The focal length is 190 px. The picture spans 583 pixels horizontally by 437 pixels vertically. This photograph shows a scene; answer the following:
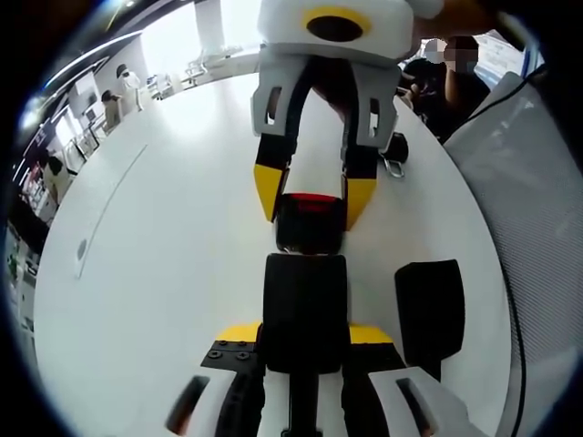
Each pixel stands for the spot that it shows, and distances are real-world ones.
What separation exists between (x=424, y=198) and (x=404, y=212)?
0.042 m

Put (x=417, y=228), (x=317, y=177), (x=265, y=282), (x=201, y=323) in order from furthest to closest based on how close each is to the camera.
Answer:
(x=317, y=177) > (x=417, y=228) > (x=201, y=323) > (x=265, y=282)

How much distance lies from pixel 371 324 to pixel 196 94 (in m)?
0.703

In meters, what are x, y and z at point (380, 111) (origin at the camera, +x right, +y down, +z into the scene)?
(0.054, -0.081, 0.102)

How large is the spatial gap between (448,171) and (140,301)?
0.400m

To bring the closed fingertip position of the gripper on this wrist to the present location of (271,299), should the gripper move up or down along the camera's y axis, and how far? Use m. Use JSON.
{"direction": "up", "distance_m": 0.023}

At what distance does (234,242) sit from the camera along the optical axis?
155 mm

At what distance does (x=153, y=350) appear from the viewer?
0.336 ft

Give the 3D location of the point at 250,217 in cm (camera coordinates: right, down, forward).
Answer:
(-4.4, -1.3, 16.8)

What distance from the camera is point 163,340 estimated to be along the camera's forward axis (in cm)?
10.9

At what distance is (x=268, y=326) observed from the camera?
0.090 m

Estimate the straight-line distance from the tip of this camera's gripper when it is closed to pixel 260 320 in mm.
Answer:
33

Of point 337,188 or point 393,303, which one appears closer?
point 393,303

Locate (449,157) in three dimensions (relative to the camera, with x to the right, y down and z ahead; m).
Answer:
(0.243, -0.120, 0.225)

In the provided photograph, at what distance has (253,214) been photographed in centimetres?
16.9

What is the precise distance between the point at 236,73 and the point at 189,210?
7.988 feet

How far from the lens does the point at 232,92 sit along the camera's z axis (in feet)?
1.240

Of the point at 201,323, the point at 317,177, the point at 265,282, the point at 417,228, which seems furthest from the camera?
the point at 317,177

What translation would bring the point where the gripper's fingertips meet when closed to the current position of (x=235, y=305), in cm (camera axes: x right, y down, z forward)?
(-5.1, -0.5, 1.4)

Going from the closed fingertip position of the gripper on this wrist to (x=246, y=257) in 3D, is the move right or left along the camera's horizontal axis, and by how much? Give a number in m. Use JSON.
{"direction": "left", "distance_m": 0.046}

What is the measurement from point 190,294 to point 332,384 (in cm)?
12.5

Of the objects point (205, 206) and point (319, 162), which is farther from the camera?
point (319, 162)

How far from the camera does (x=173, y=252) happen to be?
15.1 cm

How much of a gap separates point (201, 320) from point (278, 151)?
13.5 cm

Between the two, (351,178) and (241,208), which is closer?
(351,178)

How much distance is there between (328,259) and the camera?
0.351ft

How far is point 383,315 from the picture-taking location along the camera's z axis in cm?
12.0
